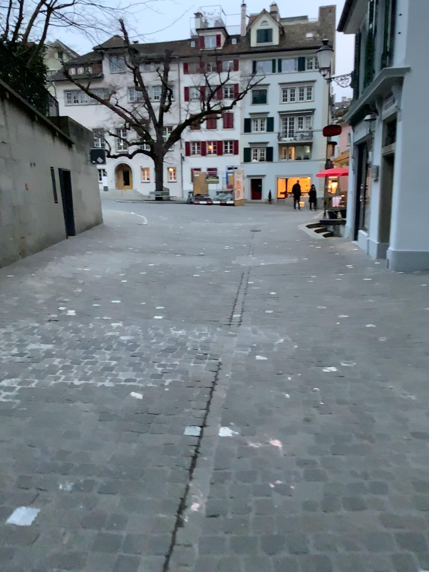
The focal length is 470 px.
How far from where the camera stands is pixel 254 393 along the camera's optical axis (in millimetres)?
3137

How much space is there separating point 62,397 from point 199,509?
1413mm

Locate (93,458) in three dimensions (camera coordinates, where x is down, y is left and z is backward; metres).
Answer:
(0.90, 0.60, -2.39)

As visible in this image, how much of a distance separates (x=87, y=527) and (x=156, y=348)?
2168 mm

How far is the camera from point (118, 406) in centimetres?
296

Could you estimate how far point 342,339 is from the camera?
4.10 metres

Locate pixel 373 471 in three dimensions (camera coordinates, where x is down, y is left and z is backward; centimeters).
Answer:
(89, -74, -219)

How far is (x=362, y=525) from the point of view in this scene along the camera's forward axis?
1.85 meters

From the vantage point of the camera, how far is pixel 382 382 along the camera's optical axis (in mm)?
3154

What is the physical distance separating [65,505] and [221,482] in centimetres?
70

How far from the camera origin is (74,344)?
4.13m

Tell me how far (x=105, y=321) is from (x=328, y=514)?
3.32 meters

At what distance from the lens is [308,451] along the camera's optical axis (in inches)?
94.6

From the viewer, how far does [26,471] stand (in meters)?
2.27

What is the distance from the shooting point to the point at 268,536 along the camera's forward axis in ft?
6.02

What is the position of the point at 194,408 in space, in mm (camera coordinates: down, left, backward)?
(803, 119, -2939)

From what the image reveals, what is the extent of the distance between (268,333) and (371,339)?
36.1 inches

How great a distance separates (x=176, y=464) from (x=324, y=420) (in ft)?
2.95
